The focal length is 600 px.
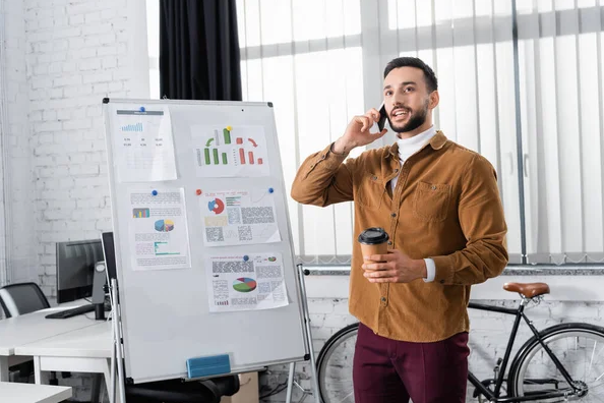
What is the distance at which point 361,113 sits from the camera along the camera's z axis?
3.29 m

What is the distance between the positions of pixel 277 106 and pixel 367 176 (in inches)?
63.3

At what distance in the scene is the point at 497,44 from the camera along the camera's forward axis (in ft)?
10.1

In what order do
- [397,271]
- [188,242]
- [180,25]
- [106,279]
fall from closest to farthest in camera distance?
1. [397,271]
2. [188,242]
3. [106,279]
4. [180,25]

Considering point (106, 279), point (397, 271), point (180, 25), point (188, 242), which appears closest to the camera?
point (397, 271)

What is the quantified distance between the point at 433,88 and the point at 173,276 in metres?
1.08

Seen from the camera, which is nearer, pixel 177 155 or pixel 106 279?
pixel 177 155

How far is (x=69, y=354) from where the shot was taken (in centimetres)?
240

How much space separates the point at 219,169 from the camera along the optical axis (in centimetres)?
225

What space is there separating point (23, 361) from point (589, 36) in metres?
3.03

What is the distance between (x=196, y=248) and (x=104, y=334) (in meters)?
0.79

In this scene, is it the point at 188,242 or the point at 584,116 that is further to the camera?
the point at 584,116

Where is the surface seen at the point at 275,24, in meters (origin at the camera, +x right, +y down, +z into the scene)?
(-0.15, -1.01, 3.45)

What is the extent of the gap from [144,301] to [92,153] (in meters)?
2.06

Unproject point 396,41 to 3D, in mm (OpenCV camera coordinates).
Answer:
(507, -863, 3246)

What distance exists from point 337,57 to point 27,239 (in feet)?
7.64

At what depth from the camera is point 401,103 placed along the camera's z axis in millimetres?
1845

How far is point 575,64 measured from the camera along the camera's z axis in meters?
2.99

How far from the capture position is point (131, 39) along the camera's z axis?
3725 mm

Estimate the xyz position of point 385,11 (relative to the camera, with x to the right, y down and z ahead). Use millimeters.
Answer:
(456, -1030, 3273)

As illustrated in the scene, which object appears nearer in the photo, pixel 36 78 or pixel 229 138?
pixel 229 138

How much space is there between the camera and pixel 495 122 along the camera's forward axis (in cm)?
309

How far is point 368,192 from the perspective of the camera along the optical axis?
6.29 ft
